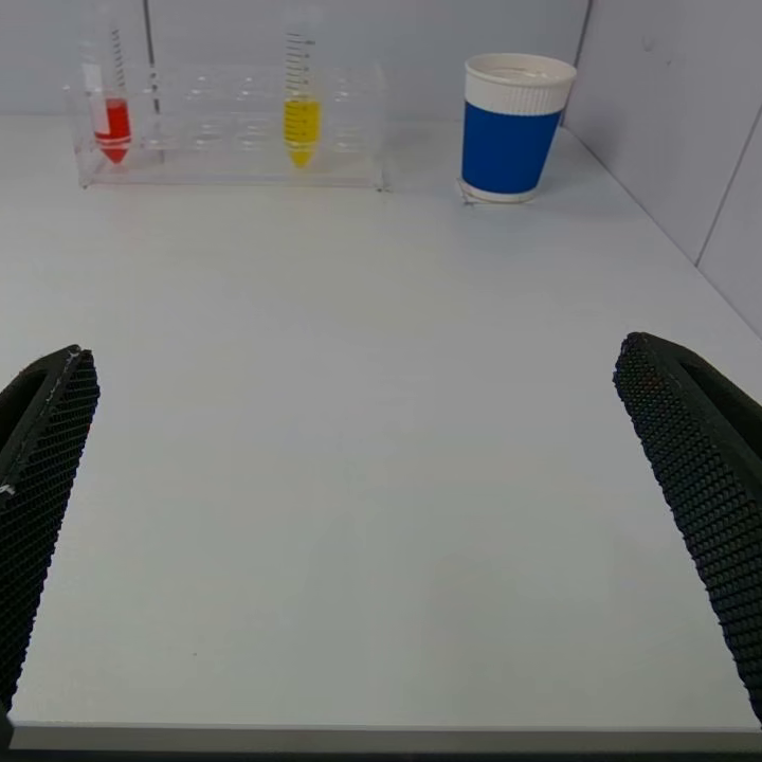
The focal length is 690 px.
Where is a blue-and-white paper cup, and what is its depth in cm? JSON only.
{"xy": [516, 91], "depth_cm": 46.2}
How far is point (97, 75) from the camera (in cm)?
49.2
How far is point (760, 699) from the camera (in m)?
0.084
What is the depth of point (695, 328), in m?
0.396
